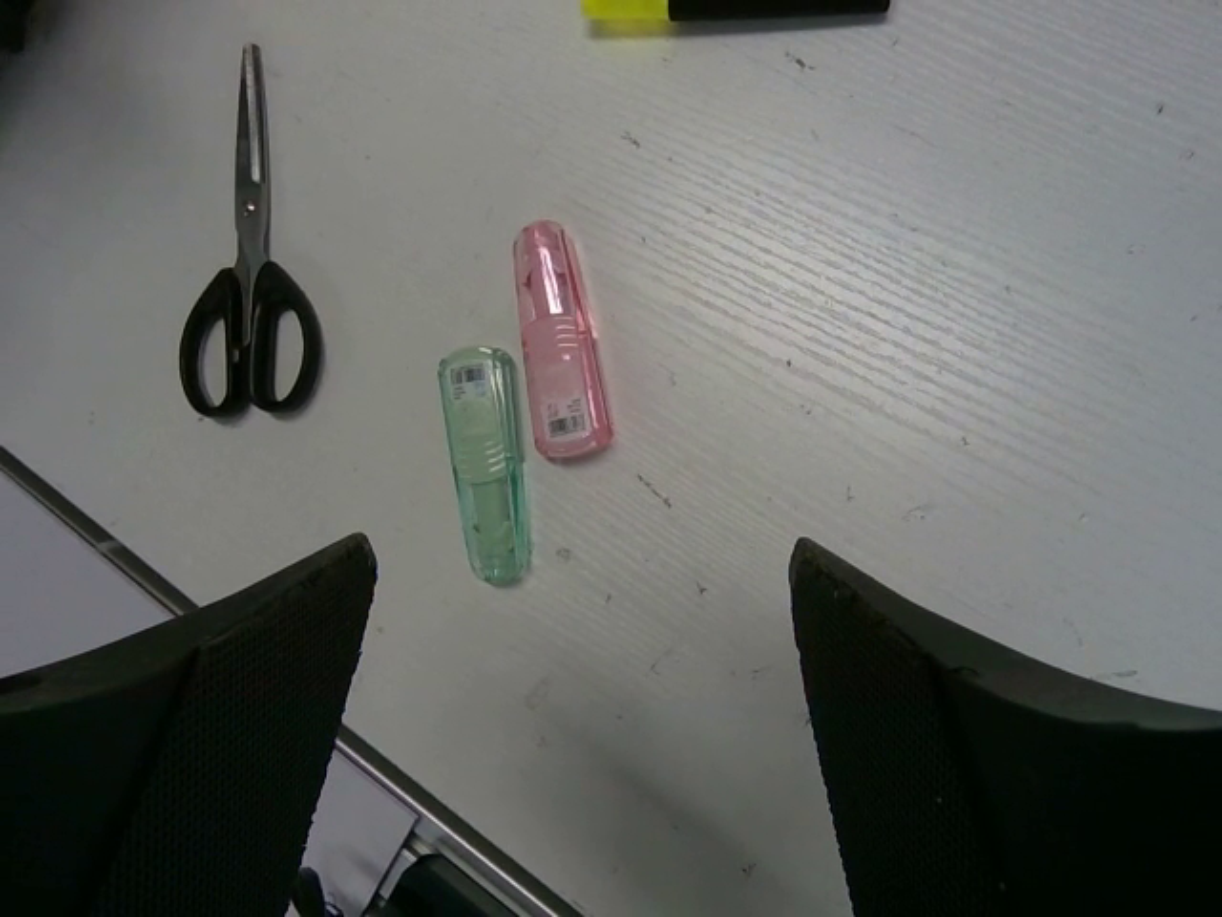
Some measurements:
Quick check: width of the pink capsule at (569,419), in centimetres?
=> Just about 2.4 cm.
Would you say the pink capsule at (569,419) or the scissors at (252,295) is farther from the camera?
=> the scissors
